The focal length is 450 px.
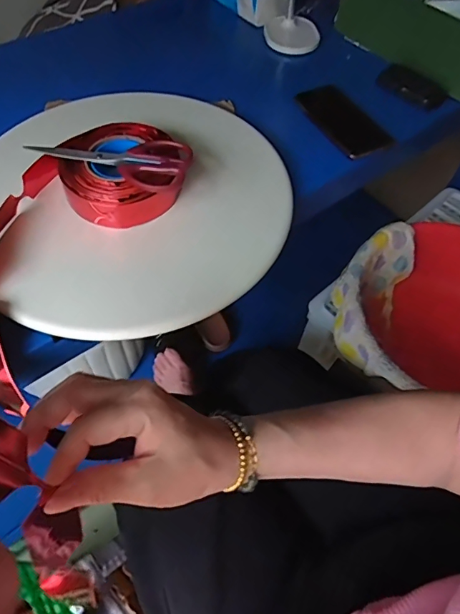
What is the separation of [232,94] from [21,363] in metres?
0.771

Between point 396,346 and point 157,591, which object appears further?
point 396,346

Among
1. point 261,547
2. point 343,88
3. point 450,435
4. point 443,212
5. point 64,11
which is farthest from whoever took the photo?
point 64,11

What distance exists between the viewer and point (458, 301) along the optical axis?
76.2 centimetres

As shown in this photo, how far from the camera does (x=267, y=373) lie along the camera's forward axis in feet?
1.924

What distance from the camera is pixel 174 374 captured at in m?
0.932

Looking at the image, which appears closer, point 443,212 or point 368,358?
point 368,358

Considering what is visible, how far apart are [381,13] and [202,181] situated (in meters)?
0.466

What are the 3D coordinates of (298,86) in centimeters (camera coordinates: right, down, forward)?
(12.9, -41.4, 81.7)

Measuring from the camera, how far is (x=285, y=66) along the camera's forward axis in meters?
0.815

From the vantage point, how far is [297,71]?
31.57 inches

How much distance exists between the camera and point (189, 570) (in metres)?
0.453

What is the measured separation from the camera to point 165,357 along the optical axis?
934mm

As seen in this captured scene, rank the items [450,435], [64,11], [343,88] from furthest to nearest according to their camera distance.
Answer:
[64,11] > [343,88] > [450,435]

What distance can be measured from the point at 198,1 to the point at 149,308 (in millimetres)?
829

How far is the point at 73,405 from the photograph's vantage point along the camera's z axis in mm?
268

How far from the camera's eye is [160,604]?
0.464 meters

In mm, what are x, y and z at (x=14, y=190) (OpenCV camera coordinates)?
(-251, -136, 510)

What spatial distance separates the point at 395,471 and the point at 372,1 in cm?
75.2

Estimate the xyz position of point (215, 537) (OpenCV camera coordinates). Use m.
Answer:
(-0.015, 0.227, 0.462)

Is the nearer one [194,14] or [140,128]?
[140,128]

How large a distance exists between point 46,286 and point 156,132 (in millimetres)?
239

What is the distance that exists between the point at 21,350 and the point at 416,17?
735 millimetres
